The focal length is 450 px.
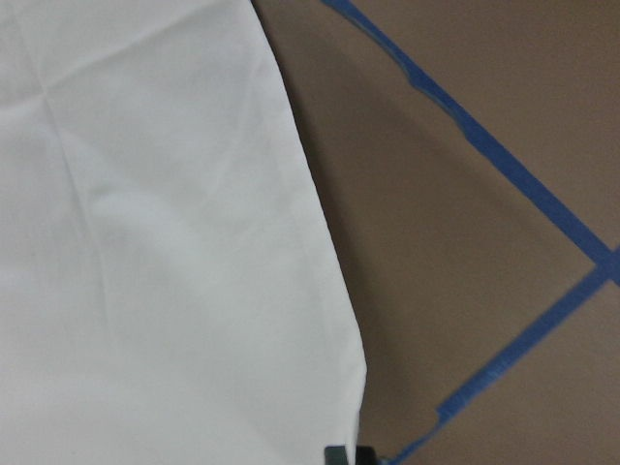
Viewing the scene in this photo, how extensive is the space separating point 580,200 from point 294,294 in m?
0.156

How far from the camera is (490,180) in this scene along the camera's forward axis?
23.1 cm

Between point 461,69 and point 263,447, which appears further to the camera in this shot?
point 263,447

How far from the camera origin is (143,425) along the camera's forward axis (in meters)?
0.260

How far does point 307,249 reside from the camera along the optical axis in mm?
242

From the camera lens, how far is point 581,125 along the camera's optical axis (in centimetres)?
22.4

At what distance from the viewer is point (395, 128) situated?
0.233 metres

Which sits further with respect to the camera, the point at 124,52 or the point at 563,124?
the point at 124,52

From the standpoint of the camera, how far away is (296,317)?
245mm

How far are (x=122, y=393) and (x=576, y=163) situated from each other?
0.911 ft

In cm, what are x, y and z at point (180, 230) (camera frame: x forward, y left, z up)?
(24.9, 7.3, 0.1)

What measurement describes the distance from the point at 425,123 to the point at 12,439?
0.304 m

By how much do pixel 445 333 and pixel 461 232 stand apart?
0.055m

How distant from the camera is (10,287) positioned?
26.1 centimetres

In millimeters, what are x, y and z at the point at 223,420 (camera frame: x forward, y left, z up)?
(255, 50, -108)

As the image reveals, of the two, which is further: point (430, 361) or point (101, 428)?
point (101, 428)

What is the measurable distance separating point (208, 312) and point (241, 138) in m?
0.098

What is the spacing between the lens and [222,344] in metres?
0.251

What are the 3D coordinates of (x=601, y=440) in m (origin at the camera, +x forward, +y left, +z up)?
(0.236, -0.154, -0.111)

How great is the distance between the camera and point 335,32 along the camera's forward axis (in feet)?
0.763

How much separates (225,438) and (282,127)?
6.99 inches
